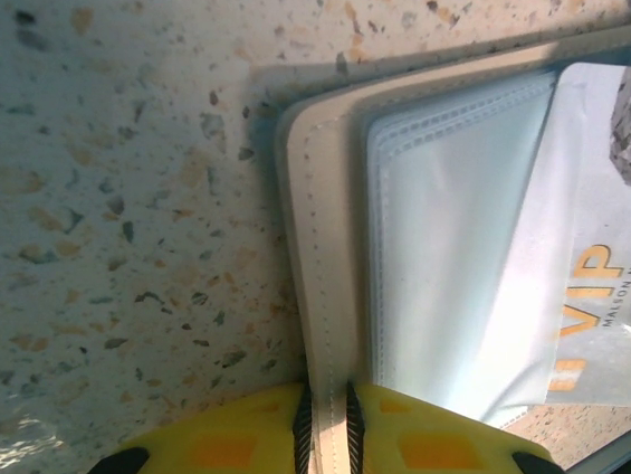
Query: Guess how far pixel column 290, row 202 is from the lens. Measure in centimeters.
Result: About 6.7 cm
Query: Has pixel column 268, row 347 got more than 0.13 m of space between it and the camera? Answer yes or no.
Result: No
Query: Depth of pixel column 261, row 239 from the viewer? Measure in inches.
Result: About 2.8 in
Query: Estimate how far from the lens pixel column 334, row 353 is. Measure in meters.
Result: About 0.083 m
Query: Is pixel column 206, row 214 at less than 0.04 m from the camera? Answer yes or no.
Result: No
